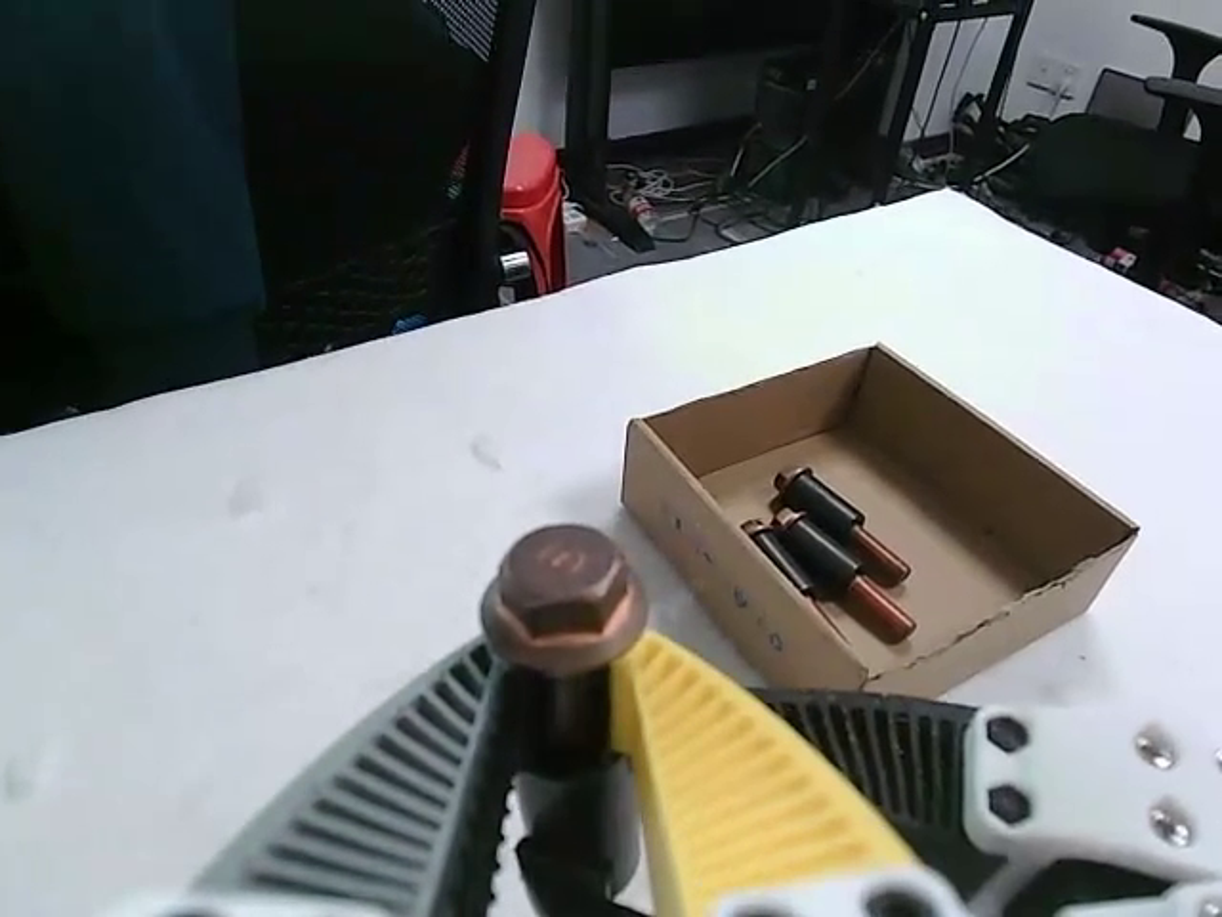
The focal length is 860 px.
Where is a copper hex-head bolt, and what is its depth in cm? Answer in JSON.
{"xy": [562, 612], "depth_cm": 10.1}
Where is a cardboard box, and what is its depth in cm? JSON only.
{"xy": [1012, 549], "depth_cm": 40.4}
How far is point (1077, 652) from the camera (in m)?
0.369
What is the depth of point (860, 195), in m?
2.579
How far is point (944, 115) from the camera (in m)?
2.789
